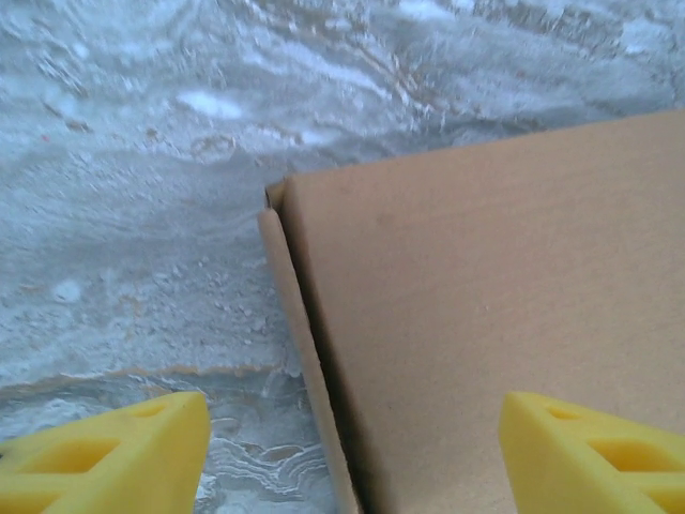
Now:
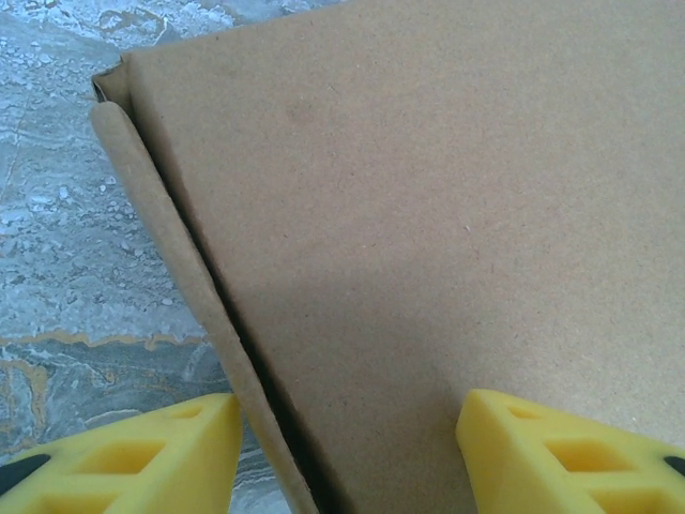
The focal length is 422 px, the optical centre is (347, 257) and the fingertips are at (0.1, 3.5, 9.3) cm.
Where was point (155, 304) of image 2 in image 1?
[240, 344]
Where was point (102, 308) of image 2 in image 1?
[205, 349]
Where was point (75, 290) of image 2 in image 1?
[187, 337]
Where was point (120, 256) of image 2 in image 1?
[215, 311]
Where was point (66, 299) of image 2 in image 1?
[182, 343]
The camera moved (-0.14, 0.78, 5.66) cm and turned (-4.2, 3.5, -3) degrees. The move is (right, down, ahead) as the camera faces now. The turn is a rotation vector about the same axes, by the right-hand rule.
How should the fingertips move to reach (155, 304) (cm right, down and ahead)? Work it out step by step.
Match in image 1: (240, 344)
Lens distortion: small
Without the rotation = (240, 344) rotated by (4.2, -3.5, 3) degrees = (210, 307)
Disparity in x = 210 - 155 = 55 px
Pixels from centre = 210 - 347 = -137 px
Depth = (focal length × move right - pixels from centre × move ahead) / disparity = (422 × (-0.14) - (-137) × 5.66) / 55 = (-59.08 - (-775.42)) / 55 = 716.34 / 55 = 13.0 cm
Right of the camera = (x - centre x) × depth / focal length = (155 - 347) × 13.0 / 422 = -5.9 cm
Down from the camera = (y - centre y) × depth / focal length = (304 - 257) × 13.0 / 422 = 1.4 cm
From the fingertips = (right, down, depth) - fingertips = (-5.9, 1.4, 13.0) - (0.1, 3.5, 9.3) = (-6.0, -2.1, 3.7) cm
Between the fingers? no
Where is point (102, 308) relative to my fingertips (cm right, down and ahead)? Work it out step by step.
Match in image 1: (205, 349)
Lens distortion: small
Without the rotation = (205, 349) rotated by (4.2, -3.5, 3) degrees = (174, 311)
Disparity in x = 174 - 102 = 72 px
Pixels from centre = 174 - 347 = -173 px
Depth = (focal length × move right - pixels from centre × move ahead) / disparity = (422 × (-0.14) - (-173) × 5.66) / 72 = (-59.08 - (-979.18)) / 72 = 920.1 / 72 = 12.8 cm
Right of the camera = (x - centre x) × depth / focal length = (102 - 347) × 12.8 / 422 = -7.4 cm
Down from the camera = (y - centre y) × depth / focal length = (308 - 257) × 12.8 / 422 = 1.5 cm
From the fingertips = (right, down, depth) - fingertips = (-7.4, 1.5, 12.8) - (0.1, 3.5, 9.3) = (-7.5, -2.0, 3.5) cm
Between the fingers? no
